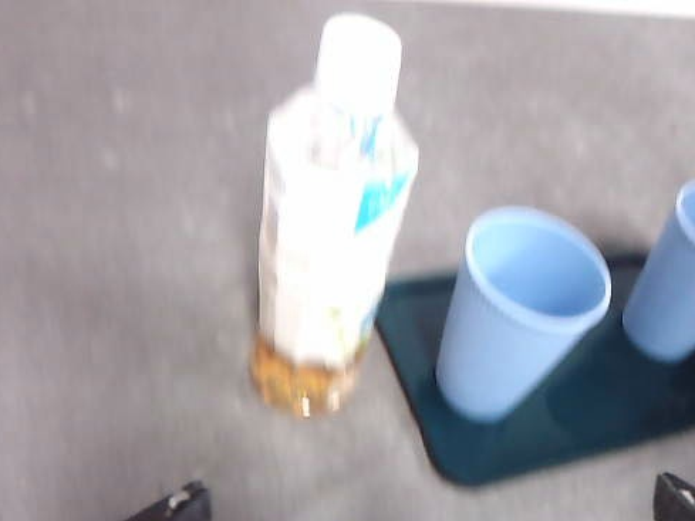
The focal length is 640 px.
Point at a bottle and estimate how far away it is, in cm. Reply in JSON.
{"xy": [340, 145], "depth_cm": 25.2}
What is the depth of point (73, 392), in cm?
35.3
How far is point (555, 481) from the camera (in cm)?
39.6
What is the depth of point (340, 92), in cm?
24.2
